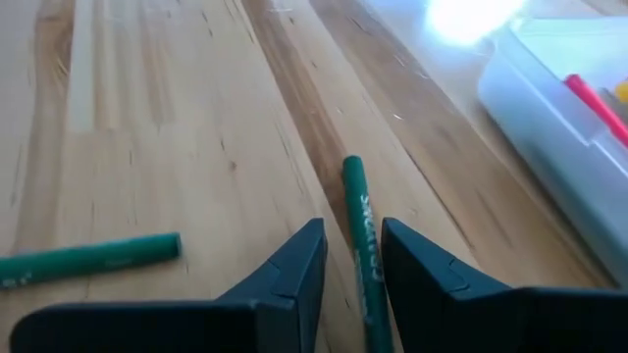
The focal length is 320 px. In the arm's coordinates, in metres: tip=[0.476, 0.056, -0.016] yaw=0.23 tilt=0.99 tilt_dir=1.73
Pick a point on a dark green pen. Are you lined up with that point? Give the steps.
Dark green pen: pixel (358, 230)
Going straight down, the gripper lands at: (349, 232)
Error right in the image ~ 0.003 m
Error up in the image ~ 0.000 m
Image right, in the arm's axes = (cos(yaw), sin(yaw)) = (cos(0.23), sin(0.23)) = (0.974, 0.228)
Image up, in the arm's axes = (-sin(yaw), cos(yaw)) = (-0.228, 0.974)
Move = error right * image right + error up * image up = 0.003 * (0.974, 0.228) + 0.000 * (-0.228, 0.974) = (0.003, 0.001) m
Target = tip + move = (0.476, 0.056) + (0.003, 0.001) = (0.479, 0.057) m
Length of the move = sqrt(0.003**2 + 0.001**2) = 0.003 m
Lined up (within 0.02 m)? 0.003 < 0.02, so yes
